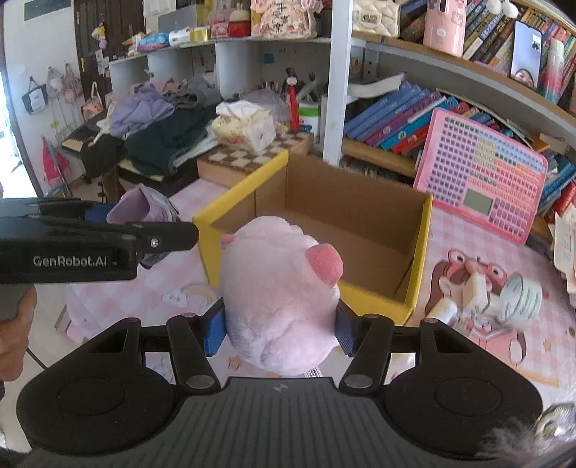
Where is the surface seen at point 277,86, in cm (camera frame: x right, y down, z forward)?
(-0.5, -49.9, 77.9)

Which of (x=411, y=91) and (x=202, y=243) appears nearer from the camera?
(x=202, y=243)

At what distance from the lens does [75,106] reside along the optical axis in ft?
5.36

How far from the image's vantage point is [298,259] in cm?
11.4

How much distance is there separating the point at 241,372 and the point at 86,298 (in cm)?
26.7

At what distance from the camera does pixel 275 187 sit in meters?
0.43

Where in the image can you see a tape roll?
(521, 295)

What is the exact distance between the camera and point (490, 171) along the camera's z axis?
0.44 meters

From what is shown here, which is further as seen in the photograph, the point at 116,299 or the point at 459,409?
the point at 116,299

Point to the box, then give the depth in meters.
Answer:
(345, 230), 0.450 meters

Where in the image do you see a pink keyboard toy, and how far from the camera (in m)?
[482,179], 0.454 m

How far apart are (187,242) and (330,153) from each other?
0.56 m

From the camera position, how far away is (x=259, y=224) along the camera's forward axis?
0.441 feet

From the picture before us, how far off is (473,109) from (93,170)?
1.00 m

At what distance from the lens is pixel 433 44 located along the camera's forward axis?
0.35 metres

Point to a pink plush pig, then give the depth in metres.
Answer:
(281,288), 0.111 metres

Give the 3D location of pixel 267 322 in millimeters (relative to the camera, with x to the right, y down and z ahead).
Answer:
(-5, 35, 110)

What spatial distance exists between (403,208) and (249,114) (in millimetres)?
389

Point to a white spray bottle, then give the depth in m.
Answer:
(446, 306), 0.298 m

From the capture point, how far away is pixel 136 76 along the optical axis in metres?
1.06

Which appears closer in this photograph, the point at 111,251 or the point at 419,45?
the point at 111,251

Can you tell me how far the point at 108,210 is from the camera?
0.569 ft
